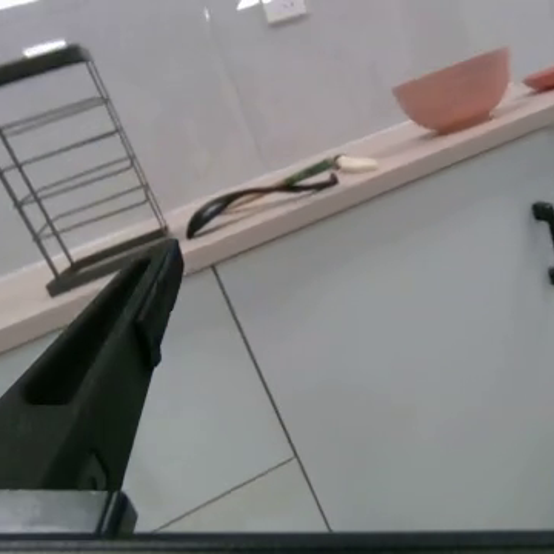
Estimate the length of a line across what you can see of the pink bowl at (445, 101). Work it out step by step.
Actual size ≈ 12.5 cm
Endpoints: (408, 115), (509, 78)
Size in pixels = √((509 − 408)² + (115 − 78)²) = 108 px
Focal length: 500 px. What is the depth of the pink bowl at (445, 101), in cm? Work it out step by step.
Depth = focal length × actual size / size in pixels = 500 × 12.5 / 108 = 57.9 cm
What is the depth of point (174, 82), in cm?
96.6
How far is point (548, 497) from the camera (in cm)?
65.0
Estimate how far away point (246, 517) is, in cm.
51.3
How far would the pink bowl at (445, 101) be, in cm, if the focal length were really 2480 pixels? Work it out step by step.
Depth = focal length × actual size / size in pixels = 2480 × 12.5 / 108 = 287.0 cm
